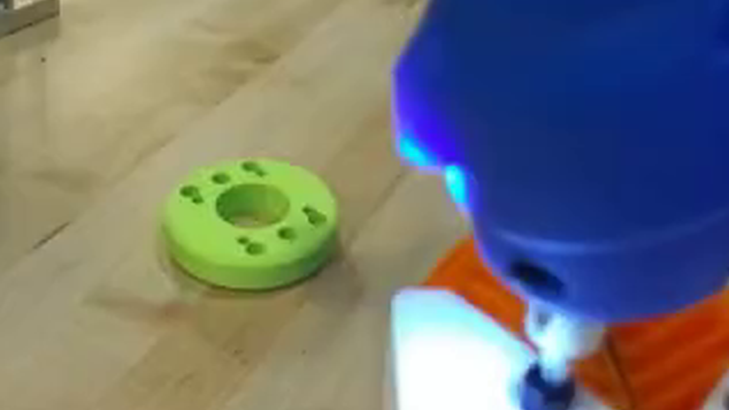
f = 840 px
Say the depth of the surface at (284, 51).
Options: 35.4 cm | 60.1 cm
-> 60.1 cm
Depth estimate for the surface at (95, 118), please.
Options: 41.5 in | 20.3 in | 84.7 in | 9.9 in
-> 20.3 in
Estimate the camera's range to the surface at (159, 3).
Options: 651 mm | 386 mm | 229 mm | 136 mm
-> 651 mm
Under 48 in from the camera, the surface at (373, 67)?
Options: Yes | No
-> Yes
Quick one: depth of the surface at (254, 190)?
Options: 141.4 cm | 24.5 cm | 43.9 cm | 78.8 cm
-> 43.9 cm
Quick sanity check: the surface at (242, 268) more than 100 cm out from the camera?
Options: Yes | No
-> No
